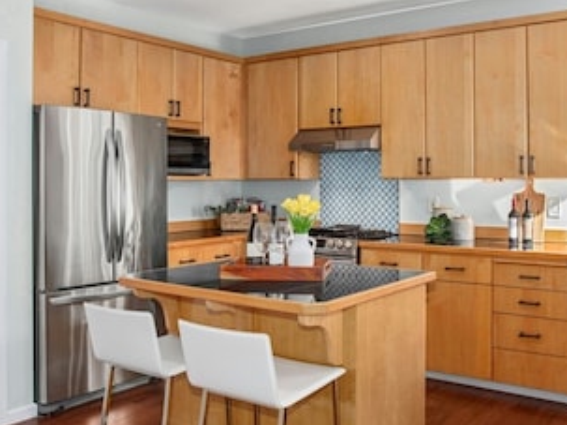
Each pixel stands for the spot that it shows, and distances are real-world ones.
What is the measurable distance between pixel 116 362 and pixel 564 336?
2.59 m

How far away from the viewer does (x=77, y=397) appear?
3880mm

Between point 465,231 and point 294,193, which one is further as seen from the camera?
point 294,193

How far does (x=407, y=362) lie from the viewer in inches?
106

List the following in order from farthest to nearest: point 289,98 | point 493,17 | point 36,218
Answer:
point 289,98 > point 493,17 > point 36,218

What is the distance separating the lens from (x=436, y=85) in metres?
4.44

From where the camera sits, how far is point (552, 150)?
394cm

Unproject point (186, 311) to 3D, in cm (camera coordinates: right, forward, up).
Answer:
(-45, 295, -46)

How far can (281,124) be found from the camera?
17.5 ft

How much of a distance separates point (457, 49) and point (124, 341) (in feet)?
10.2

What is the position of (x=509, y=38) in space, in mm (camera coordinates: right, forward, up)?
(1505, 4102, 1150)

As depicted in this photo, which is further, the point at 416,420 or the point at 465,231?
the point at 465,231

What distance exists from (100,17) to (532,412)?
4.03 meters

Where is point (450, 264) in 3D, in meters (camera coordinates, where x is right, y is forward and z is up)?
(1.11, 4.10, -0.35)

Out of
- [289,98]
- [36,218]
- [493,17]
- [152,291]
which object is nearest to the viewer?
[152,291]

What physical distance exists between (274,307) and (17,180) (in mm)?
2128

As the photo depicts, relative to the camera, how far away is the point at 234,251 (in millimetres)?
5031

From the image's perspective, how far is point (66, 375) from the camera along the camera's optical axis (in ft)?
12.3

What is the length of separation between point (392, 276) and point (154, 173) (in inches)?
84.0

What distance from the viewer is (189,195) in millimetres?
5448

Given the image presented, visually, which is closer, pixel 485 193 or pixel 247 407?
pixel 247 407

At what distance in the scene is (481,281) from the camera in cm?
395

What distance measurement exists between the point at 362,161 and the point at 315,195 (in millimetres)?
554
